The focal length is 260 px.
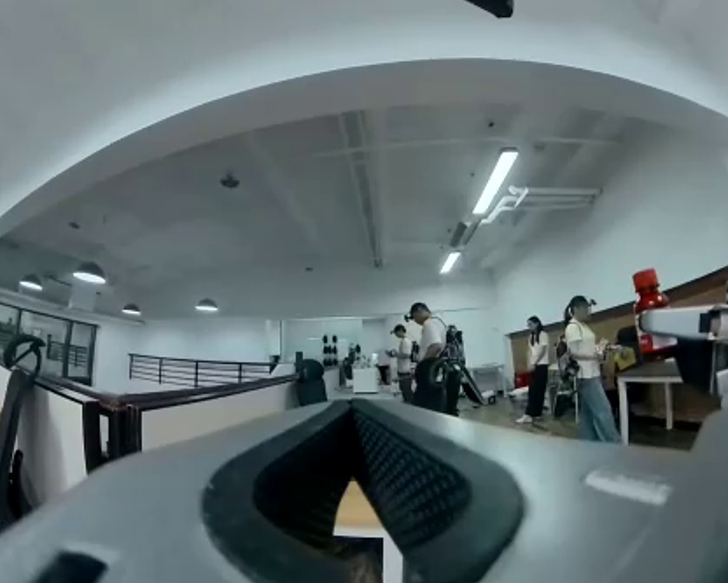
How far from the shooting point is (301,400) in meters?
1.891

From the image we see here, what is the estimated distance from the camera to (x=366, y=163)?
9.670 feet

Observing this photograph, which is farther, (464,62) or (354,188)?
(354,188)

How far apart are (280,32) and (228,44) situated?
354mm

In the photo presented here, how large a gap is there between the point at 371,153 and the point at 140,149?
7.891ft

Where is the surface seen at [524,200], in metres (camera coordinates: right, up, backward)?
(1.950, 1.068, -2.851)

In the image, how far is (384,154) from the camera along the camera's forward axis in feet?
9.684

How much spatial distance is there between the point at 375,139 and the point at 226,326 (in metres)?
5.604

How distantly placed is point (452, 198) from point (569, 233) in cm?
195.1

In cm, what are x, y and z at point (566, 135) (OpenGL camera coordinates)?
(250.8, 183.7, -250.4)

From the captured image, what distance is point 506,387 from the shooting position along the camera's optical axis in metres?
5.406

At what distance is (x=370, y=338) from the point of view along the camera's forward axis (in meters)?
6.002

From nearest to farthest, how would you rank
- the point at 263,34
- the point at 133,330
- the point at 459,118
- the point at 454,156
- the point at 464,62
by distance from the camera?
the point at 464,62 < the point at 263,34 < the point at 459,118 < the point at 454,156 < the point at 133,330

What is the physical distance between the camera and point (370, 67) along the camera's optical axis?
78.1cm

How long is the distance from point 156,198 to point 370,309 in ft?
15.254

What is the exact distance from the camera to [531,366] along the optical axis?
3622mm

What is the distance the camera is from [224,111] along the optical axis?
0.884 meters

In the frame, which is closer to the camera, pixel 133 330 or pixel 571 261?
pixel 571 261

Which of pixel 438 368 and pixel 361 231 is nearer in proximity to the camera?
pixel 438 368

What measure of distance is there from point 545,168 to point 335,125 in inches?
108.42

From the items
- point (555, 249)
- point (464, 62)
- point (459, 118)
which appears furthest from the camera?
point (555, 249)

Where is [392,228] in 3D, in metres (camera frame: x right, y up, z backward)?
(0.548, 1.172, -4.823)

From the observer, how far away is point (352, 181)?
3458 millimetres
